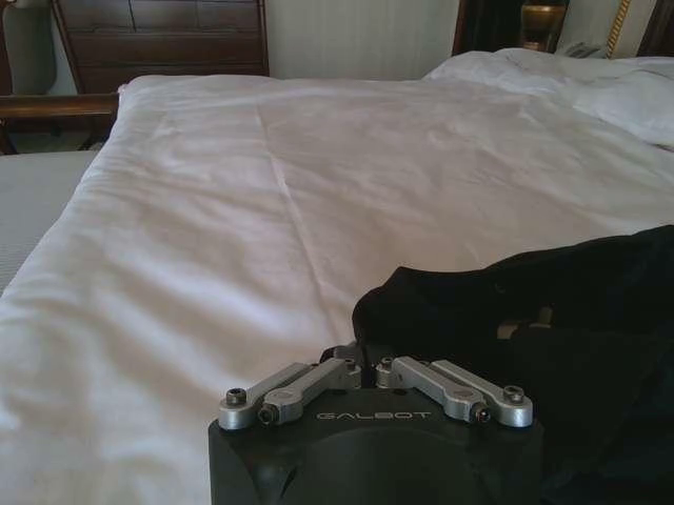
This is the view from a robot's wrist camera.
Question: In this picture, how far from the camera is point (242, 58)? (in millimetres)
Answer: 2596

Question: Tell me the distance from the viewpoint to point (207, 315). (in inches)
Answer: 13.9

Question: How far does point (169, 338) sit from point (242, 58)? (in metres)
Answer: 2.670

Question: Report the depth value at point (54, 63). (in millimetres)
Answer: 2634

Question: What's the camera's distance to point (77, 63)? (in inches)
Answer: 94.0

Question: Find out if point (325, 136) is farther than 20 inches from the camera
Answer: Yes

